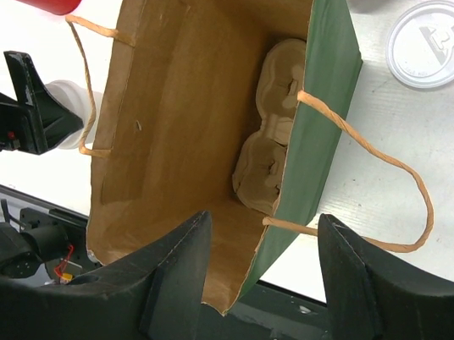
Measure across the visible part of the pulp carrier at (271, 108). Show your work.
True size ≈ 21.0 cm
Opposite edges: (250, 209), (286, 39)
Size in pixels = √((286 - 250)² + (209 - 39)²) = 174 px
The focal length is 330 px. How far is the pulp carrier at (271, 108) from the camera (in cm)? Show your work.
Depth = focal length · true size / size in pixels = 330 · 21.0 / 174 = 39.8 cm
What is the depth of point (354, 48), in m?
0.31
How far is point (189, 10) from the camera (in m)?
0.24
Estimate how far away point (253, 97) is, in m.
0.42
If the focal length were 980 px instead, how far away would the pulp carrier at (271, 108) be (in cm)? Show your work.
Depth = focal length · true size / size in pixels = 980 · 21.0 / 174 = 118.3 cm
